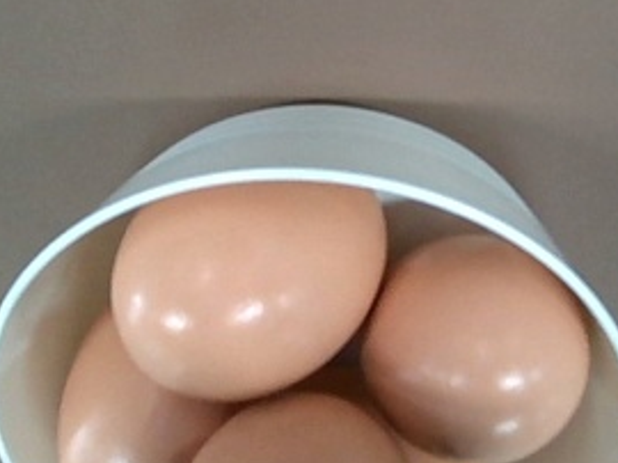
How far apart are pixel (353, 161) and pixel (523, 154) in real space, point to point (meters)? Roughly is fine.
My estimate is 0.05 meters.
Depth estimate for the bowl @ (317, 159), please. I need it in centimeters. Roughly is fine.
Roughly 14 centimeters.
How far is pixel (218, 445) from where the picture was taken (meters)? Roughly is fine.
0.15 meters from the camera.
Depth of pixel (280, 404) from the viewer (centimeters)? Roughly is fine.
Pixel (280, 404) sits about 15 centimeters away.
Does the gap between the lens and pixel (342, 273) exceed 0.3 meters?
no
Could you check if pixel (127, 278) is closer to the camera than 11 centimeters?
no
